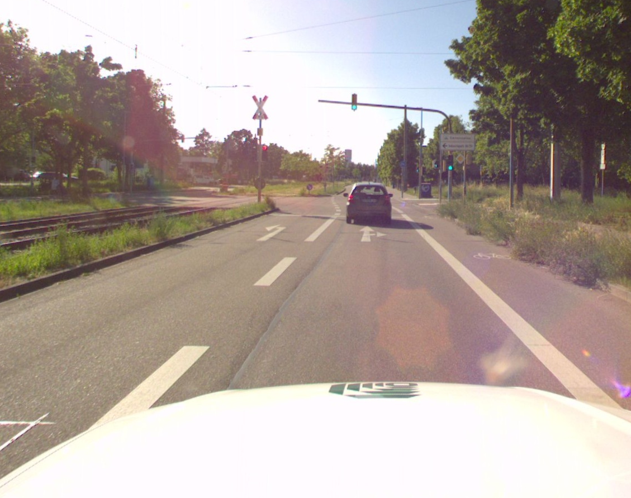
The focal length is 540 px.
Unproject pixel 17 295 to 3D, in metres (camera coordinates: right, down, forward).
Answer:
(-3.96, 0.56, 7.86)

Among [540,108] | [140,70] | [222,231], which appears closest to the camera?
[222,231]

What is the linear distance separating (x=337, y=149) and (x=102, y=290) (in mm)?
61595

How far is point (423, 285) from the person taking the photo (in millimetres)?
8099

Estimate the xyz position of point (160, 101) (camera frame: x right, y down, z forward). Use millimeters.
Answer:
(-20253, -19571, 72549)

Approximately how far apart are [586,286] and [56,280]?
794 centimetres

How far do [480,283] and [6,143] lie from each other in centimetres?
5162

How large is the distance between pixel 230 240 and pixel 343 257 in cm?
415

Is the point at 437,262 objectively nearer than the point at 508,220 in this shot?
Yes

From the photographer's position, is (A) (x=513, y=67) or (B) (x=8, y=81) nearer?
(A) (x=513, y=67)

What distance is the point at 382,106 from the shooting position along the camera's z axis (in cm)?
2762

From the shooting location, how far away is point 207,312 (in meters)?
6.74

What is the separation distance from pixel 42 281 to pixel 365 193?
1219 centimetres

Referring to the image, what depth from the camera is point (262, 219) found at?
22.0 metres

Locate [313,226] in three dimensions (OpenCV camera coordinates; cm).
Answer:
(0, -79, 1854)

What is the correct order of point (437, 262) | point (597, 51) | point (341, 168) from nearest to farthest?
1. point (437, 262)
2. point (597, 51)
3. point (341, 168)

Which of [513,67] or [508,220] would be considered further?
[513,67]

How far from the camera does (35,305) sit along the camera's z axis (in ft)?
23.8

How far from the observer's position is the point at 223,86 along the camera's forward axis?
2448cm

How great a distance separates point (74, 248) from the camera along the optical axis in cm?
1019

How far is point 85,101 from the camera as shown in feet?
88.8

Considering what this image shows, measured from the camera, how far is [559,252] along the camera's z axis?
840cm

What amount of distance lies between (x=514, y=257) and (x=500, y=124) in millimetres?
19490
